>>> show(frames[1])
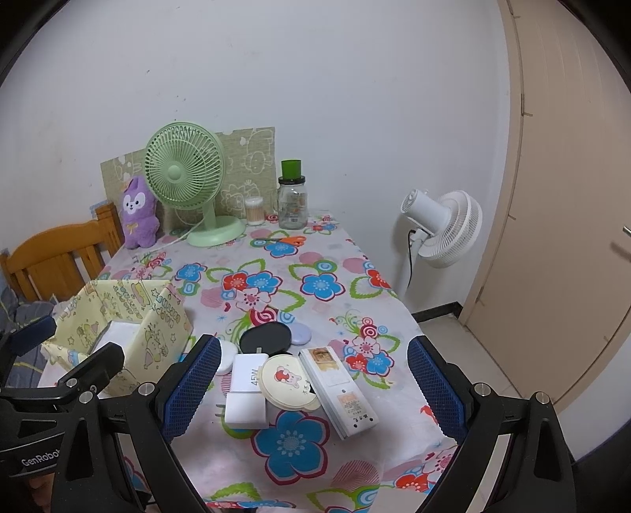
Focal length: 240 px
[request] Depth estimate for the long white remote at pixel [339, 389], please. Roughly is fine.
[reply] 25 cm
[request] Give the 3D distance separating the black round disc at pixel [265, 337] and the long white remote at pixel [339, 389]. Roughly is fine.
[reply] 13 cm
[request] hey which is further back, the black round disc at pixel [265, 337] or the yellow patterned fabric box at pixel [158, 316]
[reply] The black round disc
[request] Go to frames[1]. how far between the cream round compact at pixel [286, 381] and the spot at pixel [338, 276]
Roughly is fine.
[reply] 26 cm
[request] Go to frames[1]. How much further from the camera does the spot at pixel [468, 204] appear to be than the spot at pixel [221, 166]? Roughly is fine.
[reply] 16 cm
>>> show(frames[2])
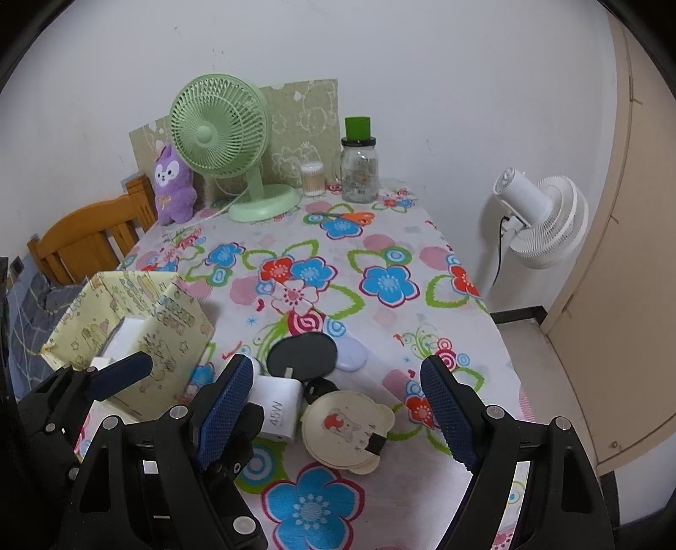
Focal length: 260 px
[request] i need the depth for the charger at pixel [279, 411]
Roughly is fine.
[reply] 20 cm
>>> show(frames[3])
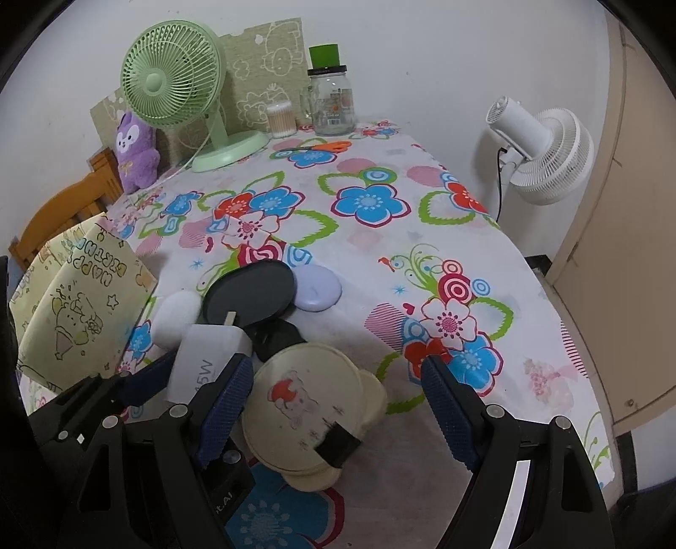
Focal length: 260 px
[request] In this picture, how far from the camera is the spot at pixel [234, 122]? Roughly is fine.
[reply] 49 cm
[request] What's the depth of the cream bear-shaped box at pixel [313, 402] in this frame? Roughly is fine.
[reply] 11 cm
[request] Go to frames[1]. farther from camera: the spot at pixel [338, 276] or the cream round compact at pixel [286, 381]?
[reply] The spot at pixel [338, 276]
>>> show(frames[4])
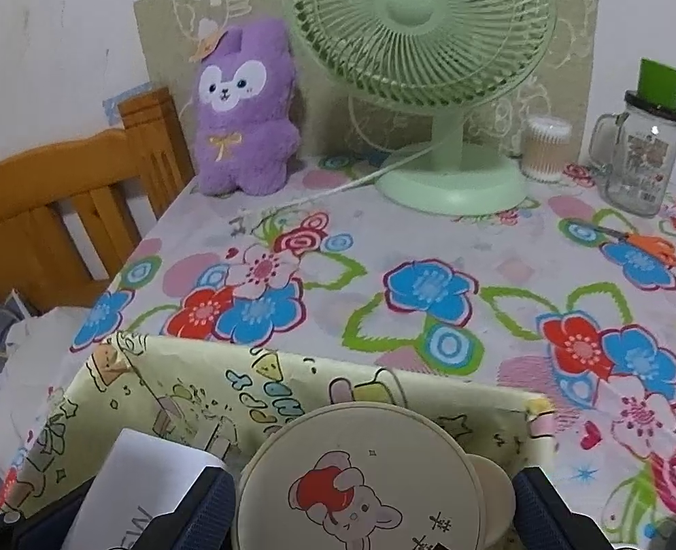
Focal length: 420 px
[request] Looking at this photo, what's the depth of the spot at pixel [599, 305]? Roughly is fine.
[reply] 29 cm
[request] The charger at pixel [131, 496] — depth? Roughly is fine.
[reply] 11 cm
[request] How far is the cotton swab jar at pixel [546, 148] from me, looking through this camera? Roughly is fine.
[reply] 44 cm
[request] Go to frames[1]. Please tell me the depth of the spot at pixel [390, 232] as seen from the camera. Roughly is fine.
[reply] 92 cm
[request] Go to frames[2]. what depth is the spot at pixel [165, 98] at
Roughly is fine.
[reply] 43 cm
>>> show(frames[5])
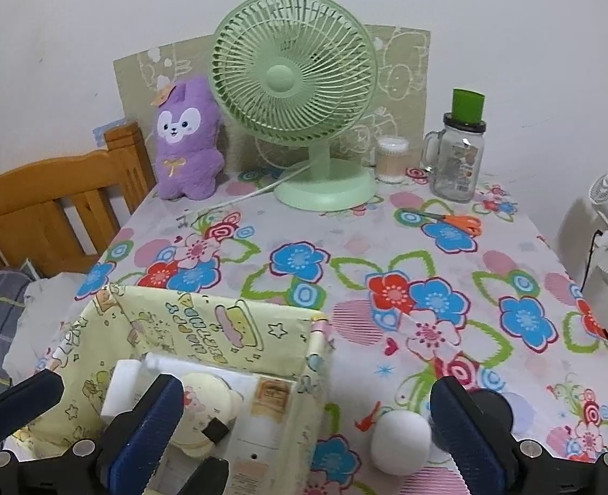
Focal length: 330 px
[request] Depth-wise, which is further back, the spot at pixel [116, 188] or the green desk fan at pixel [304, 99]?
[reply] The spot at pixel [116, 188]
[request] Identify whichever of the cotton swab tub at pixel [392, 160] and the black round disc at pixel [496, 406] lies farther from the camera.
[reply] The cotton swab tub
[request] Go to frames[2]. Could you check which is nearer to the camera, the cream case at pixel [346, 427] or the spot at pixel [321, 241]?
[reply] The cream case at pixel [346, 427]
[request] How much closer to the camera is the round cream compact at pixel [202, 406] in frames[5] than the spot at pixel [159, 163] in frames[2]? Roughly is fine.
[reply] 26 cm
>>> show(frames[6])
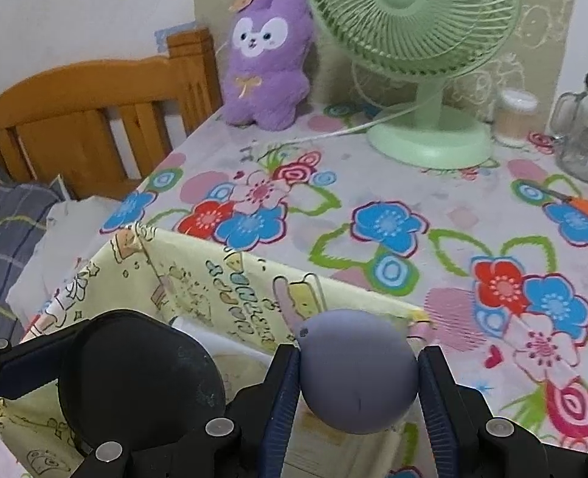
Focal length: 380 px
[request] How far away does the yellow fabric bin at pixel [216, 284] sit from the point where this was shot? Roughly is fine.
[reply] 22 cm
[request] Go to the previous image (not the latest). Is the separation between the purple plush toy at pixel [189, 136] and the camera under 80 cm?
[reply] Yes
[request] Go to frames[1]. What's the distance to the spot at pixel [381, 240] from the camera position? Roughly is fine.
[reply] 93 cm
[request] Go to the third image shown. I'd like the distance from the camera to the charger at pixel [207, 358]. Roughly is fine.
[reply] 14 cm
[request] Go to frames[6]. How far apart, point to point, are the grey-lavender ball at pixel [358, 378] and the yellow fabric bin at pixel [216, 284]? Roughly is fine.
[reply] 13 cm
